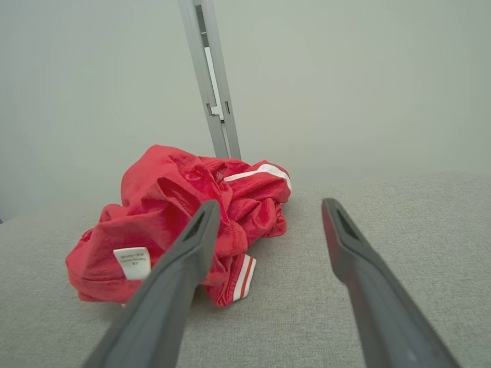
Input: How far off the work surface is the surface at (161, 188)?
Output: 145 mm
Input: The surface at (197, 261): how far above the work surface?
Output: 167 mm
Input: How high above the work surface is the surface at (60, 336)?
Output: 0 mm
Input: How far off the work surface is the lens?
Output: 221 mm
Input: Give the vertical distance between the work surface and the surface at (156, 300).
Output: 172 mm
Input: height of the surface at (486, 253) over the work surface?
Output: 0 mm
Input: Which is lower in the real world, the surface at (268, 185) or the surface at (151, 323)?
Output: The surface at (268, 185)
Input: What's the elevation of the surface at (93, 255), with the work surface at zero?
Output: 95 mm
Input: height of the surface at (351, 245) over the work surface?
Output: 163 mm
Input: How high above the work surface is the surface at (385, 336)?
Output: 160 mm
